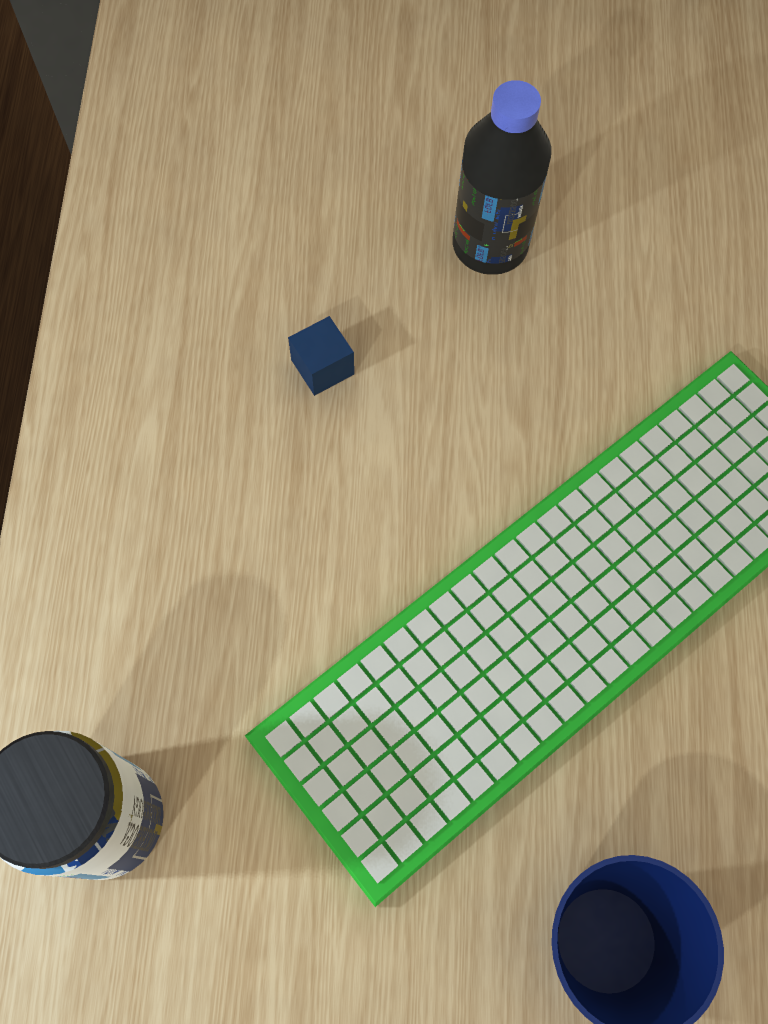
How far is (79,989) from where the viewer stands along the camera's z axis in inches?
24.70

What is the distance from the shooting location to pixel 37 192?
122.9 centimetres

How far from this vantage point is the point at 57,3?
1.86 meters

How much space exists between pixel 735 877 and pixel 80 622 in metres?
0.45

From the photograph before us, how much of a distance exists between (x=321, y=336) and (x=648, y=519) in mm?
256

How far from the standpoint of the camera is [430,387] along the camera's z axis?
30.16 inches

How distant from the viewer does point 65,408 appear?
29.78 inches

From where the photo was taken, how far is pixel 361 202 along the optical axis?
0.82m

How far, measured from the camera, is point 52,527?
726mm

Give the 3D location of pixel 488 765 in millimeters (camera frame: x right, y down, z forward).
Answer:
(64, 156, 658)

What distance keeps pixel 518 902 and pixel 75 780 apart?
0.28m

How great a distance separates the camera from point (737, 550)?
0.71 m

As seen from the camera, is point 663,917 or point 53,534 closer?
point 663,917

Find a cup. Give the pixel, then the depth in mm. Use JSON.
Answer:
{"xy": [637, 944], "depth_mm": 636}

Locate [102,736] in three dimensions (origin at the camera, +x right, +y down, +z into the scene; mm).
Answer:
(-179, 143, 678)

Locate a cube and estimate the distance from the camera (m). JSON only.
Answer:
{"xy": [321, 355], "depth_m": 0.736}

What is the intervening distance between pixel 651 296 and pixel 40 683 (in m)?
0.51

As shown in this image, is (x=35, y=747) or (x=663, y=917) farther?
(x=663, y=917)
